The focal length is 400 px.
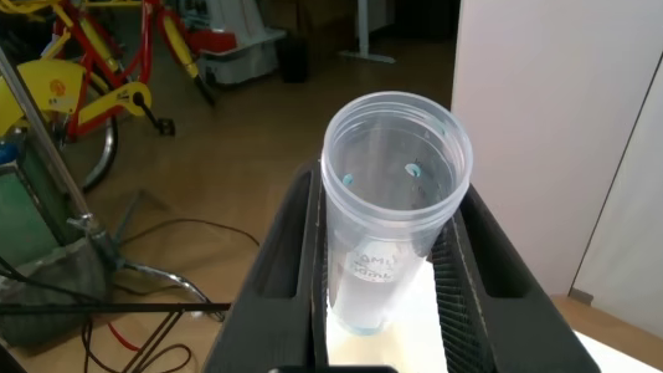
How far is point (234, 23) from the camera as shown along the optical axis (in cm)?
320.9

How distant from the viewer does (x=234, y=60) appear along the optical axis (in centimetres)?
303.3

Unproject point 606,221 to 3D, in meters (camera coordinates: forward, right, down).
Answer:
(0.992, 0.692, 0.089)

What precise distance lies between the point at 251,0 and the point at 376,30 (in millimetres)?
1097

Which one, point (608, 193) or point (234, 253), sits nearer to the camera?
point (608, 193)

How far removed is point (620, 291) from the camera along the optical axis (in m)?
1.053

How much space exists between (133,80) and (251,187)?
1.003m

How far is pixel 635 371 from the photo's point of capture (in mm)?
287

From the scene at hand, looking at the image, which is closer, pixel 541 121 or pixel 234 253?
pixel 541 121

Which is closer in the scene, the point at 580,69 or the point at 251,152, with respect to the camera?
the point at 580,69

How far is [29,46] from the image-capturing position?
2.315 m

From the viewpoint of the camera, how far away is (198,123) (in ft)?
8.304

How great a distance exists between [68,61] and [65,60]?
0.022 meters

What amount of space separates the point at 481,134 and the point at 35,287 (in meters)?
1.307

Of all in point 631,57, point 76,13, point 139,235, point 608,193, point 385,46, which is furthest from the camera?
point 385,46

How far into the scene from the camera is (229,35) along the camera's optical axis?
309.1 cm

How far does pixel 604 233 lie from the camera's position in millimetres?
1011

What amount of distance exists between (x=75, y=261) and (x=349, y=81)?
2.065 meters

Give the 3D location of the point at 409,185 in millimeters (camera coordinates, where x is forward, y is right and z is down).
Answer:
(112, 22, 0)

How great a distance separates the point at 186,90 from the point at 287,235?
3189 millimetres

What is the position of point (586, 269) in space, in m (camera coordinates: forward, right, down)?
(1.095, 0.708, 0.229)

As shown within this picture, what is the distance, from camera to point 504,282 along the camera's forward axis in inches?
3.23

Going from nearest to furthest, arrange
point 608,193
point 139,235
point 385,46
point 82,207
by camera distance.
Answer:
point 608,193 → point 82,207 → point 139,235 → point 385,46
